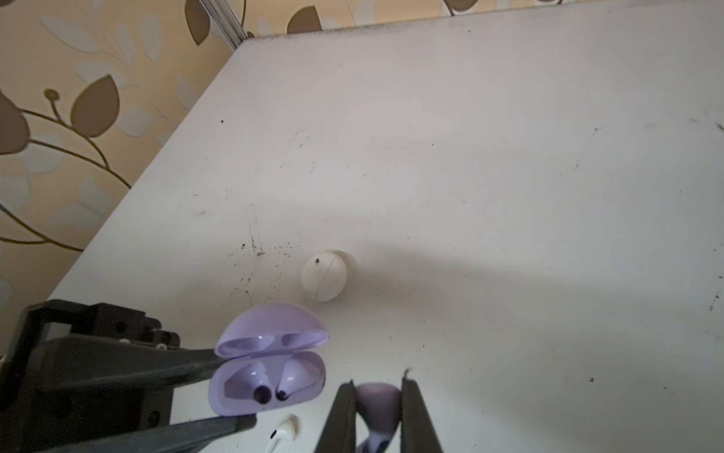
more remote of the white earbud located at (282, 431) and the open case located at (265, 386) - the white earbud
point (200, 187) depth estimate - 47.7 centimetres
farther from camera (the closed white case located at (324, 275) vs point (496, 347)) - the closed white case located at (324, 275)
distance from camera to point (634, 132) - 28.5 centimetres
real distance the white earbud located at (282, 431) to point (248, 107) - 49.1 centimetres
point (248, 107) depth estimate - 54.8 centimetres
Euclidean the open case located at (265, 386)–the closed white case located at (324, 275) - 17.5 centimetres
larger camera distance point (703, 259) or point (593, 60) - point (593, 60)
